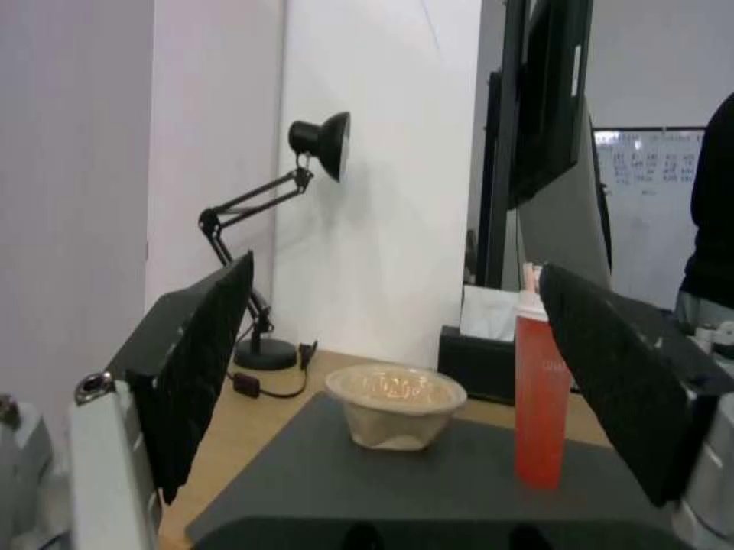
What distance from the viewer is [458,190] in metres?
0.945

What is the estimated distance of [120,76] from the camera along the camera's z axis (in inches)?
39.79

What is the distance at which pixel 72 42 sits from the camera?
88.0 centimetres

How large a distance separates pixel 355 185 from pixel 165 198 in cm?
58.4

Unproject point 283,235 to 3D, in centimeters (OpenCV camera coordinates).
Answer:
(-23.5, -9.1, 106.6)

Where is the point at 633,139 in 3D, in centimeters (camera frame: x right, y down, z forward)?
(182.9, -71.2, 252.3)

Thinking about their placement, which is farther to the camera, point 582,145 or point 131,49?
point 582,145

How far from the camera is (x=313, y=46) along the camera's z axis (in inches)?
40.73

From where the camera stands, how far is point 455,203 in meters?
0.947

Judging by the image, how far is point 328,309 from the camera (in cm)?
103.5

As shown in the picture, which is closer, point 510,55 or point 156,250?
point 510,55

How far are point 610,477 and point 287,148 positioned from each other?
915 mm

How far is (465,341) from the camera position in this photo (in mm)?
786

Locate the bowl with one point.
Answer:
[396,403]

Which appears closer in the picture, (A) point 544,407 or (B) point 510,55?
(A) point 544,407

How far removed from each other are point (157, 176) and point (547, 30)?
113.5 centimetres

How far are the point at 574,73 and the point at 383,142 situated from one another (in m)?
0.459

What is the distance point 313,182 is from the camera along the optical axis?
1042mm
